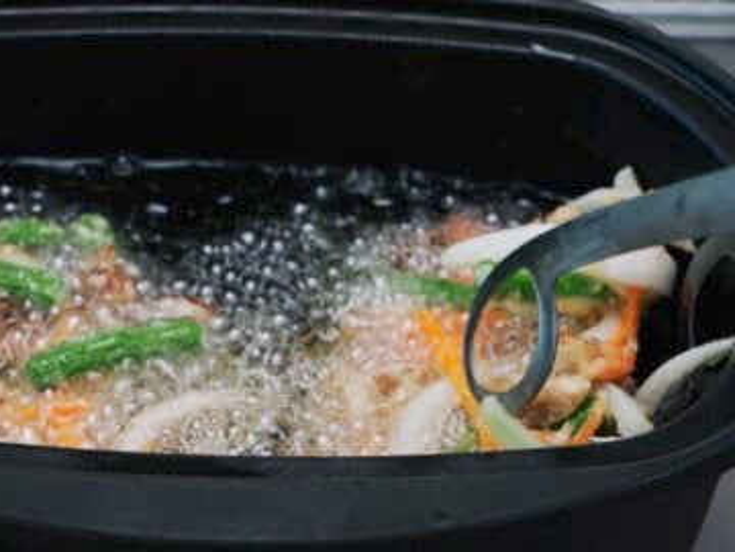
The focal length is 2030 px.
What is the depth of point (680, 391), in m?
0.571
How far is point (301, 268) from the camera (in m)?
0.637
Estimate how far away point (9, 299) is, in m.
0.611
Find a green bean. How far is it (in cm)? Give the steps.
Pixel: (115, 350)
Endpoints: (27, 371), (203, 330)
Span in pixels = sqrt((203 - 27)^2 + (371 - 330)^2) = 181 px
Real span ≈ 5.2 cm
Depth = focal length * real span / span in pixels = 2030 * 5.2 / 181 = 58.3 cm
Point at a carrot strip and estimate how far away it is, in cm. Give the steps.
Pixel: (456, 373)
Endpoints: (427, 311), (493, 448)
Span in pixels = sqrt((493 - 427)^2 + (448 - 311)^2) = 152 px
Real span ≈ 4.5 cm
Depth = focal length * real span / span in pixels = 2030 * 4.5 / 152 = 60.1 cm
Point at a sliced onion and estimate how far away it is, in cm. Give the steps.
Pixel: (605, 270)
Endpoints: (450, 246), (676, 272)
Span in pixels = sqrt((676 - 450)^2 + (272 - 246)^2) = 227 px
Real span ≈ 6.7 cm
Depth = focal length * real span / span in pixels = 2030 * 6.7 / 227 = 59.9 cm
